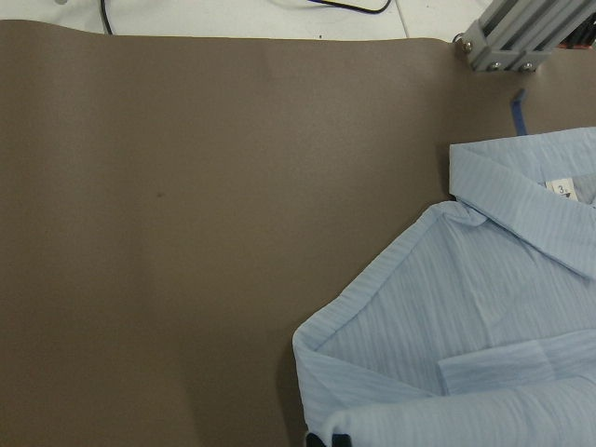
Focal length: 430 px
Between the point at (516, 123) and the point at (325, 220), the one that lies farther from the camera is the point at (516, 123).
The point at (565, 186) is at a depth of 33.7 cm.
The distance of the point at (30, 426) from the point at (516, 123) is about 38.1 cm.
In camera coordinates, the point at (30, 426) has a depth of 20.6 cm.
